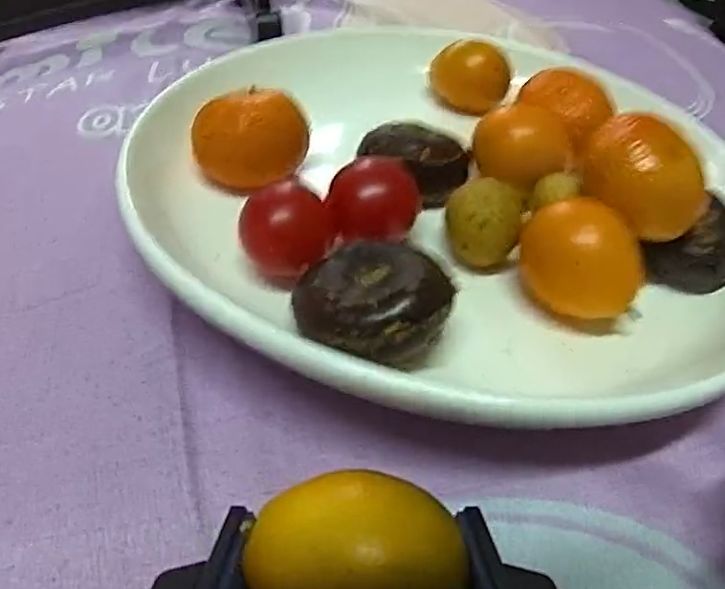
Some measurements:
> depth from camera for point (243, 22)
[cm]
about 38.5 cm
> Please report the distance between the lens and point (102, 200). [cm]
about 21.9 cm
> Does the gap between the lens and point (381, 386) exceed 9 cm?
yep
